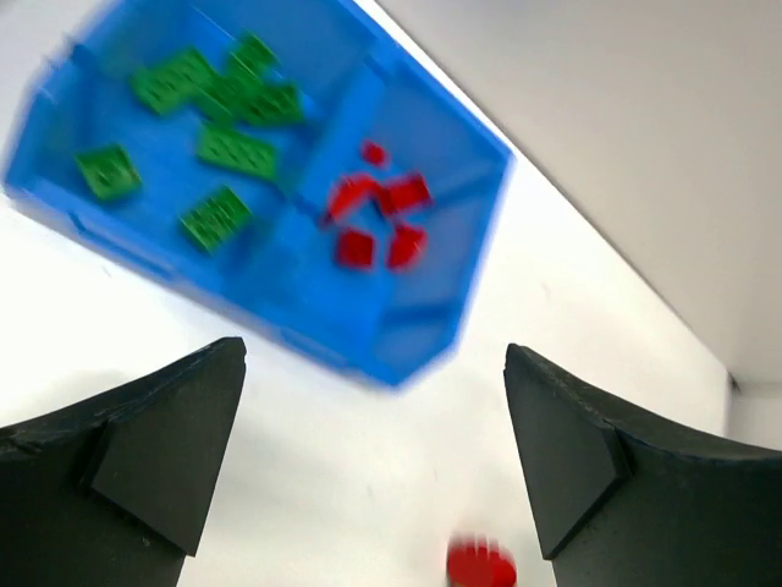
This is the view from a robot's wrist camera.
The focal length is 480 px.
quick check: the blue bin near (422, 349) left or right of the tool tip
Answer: Right.
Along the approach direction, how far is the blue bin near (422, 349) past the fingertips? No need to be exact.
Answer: 130 mm.
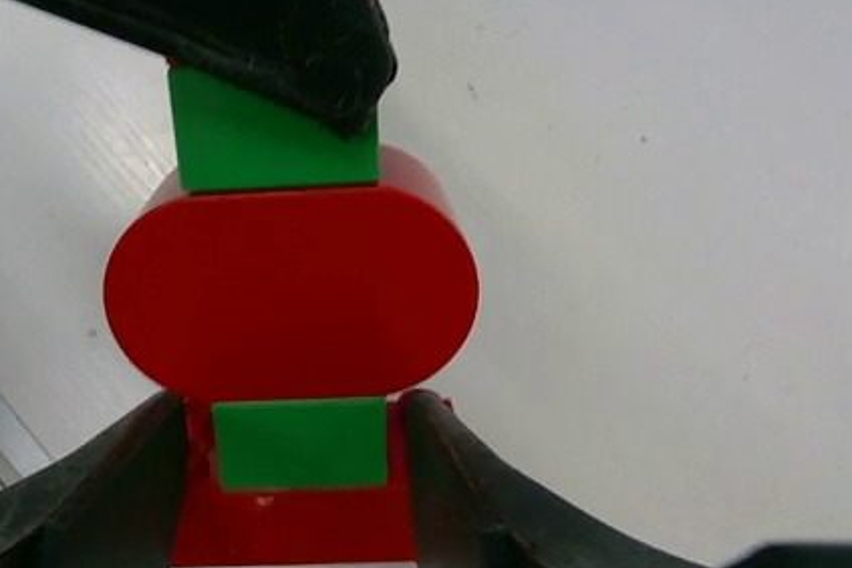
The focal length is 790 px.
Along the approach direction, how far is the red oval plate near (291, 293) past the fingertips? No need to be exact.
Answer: 8 mm.
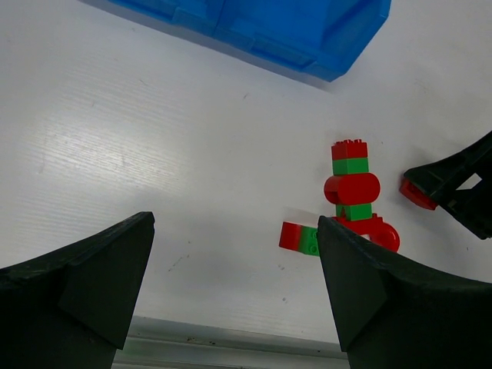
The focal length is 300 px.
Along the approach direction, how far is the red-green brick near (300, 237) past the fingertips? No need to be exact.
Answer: 98 mm.
